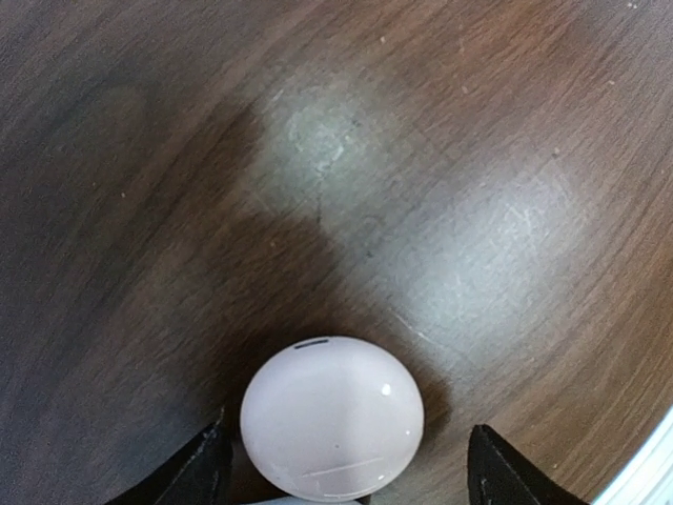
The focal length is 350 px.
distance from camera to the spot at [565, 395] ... 11.2 centimetres.
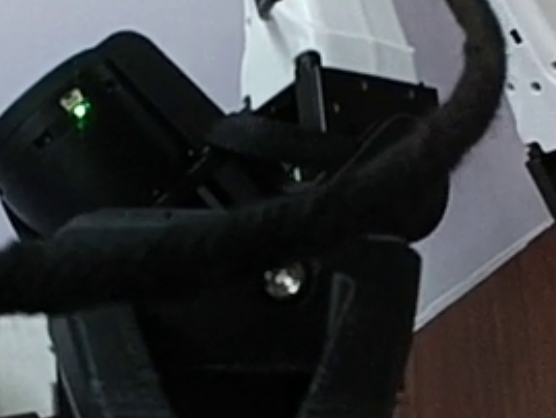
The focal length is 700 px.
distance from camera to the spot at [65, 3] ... 59.0 centimetres.
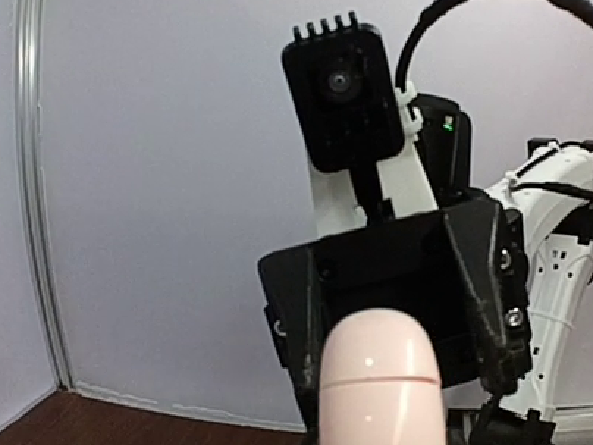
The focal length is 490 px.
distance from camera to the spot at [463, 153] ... 28.1 centimetres.
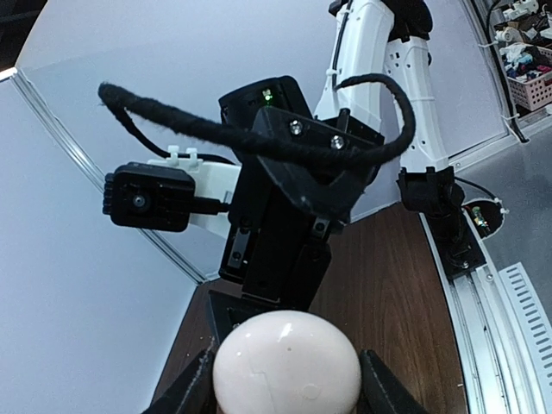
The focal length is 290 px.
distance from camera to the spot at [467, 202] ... 47.2 centimetres.
